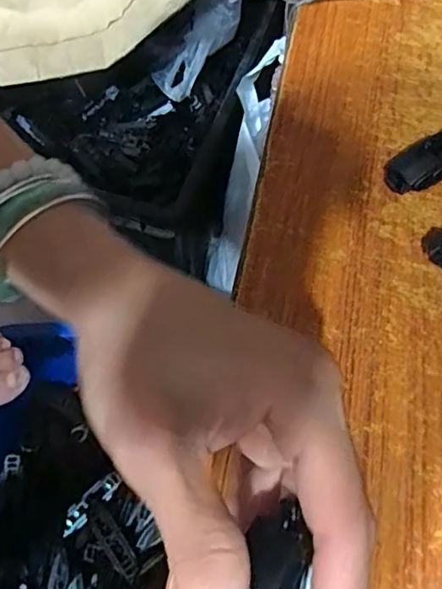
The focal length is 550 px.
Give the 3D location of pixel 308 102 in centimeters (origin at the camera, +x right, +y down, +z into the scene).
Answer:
(5.1, -11.2, 30.4)

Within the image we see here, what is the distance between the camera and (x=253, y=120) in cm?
69.6

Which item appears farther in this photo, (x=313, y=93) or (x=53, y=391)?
(x=53, y=391)

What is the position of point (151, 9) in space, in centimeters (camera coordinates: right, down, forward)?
(-8.6, -35.1, 63.3)

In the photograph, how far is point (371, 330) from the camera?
9.73 inches

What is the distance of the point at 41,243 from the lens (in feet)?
0.645

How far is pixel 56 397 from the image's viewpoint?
0.645m

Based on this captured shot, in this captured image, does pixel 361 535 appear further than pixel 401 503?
No

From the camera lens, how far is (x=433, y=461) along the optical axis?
226mm

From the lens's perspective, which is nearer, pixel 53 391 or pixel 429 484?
pixel 429 484

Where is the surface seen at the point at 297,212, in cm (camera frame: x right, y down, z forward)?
(3.8, -4.2, 27.3)

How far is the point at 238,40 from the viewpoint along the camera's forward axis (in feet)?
2.594

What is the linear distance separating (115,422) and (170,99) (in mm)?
651

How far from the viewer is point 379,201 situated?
275 millimetres

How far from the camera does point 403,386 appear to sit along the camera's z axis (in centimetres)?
23.7

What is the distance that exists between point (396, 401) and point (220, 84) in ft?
2.081

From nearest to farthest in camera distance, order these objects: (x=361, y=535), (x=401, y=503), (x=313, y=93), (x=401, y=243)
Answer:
(x=361, y=535) → (x=401, y=503) → (x=401, y=243) → (x=313, y=93)

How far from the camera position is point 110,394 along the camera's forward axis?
15.3 cm

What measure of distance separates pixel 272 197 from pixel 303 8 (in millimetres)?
152

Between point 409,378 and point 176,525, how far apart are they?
0.129 metres

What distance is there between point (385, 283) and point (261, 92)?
0.492 m

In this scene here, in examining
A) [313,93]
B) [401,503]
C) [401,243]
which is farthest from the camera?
[313,93]

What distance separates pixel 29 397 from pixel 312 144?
47.4 cm
